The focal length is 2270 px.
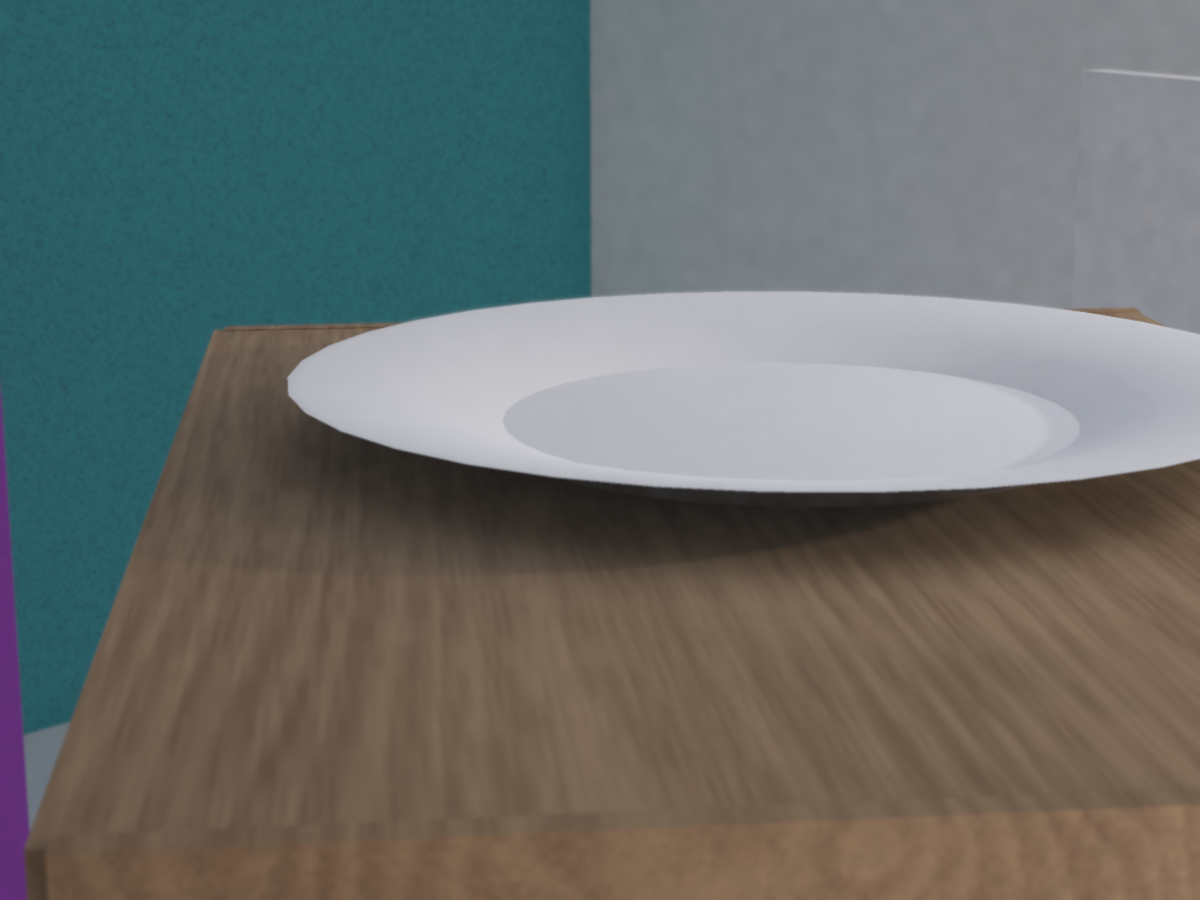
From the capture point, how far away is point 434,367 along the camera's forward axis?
0.60 metres

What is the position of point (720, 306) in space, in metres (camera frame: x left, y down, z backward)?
(-0.036, -0.043, -0.683)

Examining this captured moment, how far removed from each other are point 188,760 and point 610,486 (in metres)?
0.18

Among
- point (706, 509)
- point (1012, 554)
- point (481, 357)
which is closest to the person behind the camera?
point (1012, 554)

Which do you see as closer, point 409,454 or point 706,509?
point 706,509

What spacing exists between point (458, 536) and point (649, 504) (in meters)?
0.05

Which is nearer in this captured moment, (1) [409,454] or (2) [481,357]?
(1) [409,454]

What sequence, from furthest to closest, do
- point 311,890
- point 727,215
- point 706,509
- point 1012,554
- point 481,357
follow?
point 727,215 > point 481,357 > point 706,509 > point 1012,554 > point 311,890

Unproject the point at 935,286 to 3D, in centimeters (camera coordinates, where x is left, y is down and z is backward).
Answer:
(-58.9, -28.7, -398.4)

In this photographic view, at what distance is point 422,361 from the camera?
609mm

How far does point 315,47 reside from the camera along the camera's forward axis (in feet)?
13.10

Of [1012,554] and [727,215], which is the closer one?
[1012,554]

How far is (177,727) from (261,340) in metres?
0.35

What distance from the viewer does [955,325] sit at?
0.66m

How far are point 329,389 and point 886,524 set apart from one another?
0.15 m

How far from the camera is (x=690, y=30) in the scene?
428.6 centimetres

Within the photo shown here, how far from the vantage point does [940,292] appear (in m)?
3.98

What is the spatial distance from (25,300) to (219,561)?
331.5 centimetres

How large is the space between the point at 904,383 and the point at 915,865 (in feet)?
0.99

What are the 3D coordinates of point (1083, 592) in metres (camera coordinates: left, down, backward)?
(-0.094, 0.028, -0.439)

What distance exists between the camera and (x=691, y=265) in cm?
438.3

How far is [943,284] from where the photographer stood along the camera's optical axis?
3971mm

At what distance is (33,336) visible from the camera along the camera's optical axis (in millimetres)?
3678
